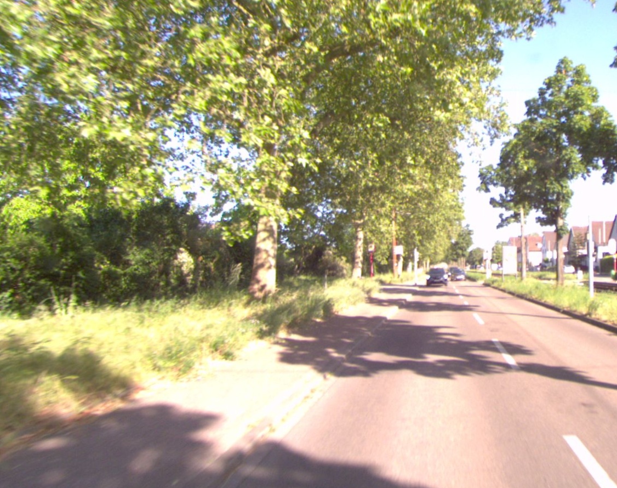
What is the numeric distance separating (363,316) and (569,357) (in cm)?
899

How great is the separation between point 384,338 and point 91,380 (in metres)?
6.91

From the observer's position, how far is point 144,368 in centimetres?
725

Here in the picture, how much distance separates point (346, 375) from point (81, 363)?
3.45m

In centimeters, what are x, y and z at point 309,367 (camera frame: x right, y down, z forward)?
(12, 204, 845)

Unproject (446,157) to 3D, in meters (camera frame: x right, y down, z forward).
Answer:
(5.00, -3.09, 17.27)

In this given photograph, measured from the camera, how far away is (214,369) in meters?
8.49

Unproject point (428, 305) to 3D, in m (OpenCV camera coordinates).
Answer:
(5.40, 2.69, 21.40)

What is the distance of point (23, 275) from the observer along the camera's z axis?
15.9 meters

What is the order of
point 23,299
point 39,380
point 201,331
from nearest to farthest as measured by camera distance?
point 39,380
point 201,331
point 23,299

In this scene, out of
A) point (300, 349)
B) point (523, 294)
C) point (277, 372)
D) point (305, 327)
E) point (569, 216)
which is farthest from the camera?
point (523, 294)

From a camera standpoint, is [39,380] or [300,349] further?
[300,349]

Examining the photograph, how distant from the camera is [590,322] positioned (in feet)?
38.5

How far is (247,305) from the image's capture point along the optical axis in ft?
45.0

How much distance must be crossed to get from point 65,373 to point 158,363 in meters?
1.30

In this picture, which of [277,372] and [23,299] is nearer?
[277,372]

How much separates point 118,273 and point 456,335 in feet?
38.7

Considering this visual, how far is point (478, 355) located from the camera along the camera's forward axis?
896cm

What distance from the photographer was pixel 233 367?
838 centimetres

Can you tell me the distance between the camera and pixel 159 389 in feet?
22.9

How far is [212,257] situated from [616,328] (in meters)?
17.8

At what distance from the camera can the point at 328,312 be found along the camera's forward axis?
15090mm

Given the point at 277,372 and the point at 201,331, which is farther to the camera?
the point at 201,331
